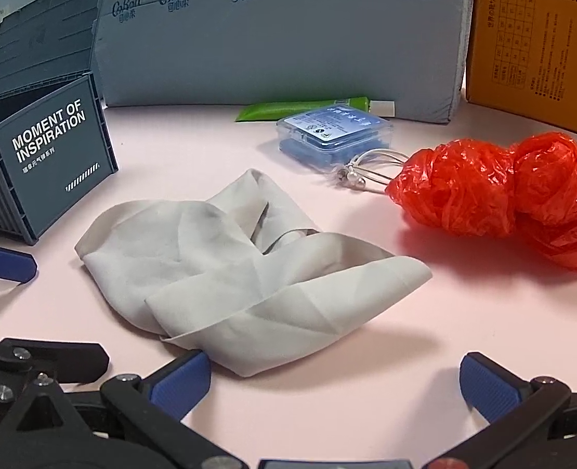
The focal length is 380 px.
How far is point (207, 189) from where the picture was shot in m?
0.274

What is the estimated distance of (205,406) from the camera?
0.454ft

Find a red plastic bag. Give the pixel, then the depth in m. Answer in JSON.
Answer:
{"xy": [512, 197], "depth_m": 0.163}

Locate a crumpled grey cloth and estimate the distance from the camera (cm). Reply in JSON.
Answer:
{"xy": [247, 270], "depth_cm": 16.0}

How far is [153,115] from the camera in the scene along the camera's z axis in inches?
17.14

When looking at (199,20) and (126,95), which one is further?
(126,95)

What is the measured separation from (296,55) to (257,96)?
68mm

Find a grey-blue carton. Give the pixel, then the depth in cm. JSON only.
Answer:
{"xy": [279, 10], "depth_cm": 33.6}

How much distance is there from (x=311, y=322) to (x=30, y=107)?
243 mm

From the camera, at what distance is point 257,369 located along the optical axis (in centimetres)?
14.2

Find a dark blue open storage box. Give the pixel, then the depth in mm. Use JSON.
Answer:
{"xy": [29, 160], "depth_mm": 230}

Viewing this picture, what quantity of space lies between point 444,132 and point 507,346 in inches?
9.56

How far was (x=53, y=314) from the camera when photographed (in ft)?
0.605

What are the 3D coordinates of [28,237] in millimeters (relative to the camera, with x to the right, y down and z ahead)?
(-192, -1, 237)

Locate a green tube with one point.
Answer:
[299,109]

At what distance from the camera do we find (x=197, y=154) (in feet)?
1.070

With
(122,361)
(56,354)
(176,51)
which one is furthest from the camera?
(176,51)

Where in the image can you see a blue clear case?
(335, 132)

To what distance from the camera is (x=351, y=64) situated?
345mm

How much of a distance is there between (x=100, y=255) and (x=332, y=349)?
138 millimetres

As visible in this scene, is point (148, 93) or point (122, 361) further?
point (148, 93)

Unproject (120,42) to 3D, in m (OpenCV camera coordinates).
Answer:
(-0.225, -0.251, 0.426)

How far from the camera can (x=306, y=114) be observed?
31.2cm
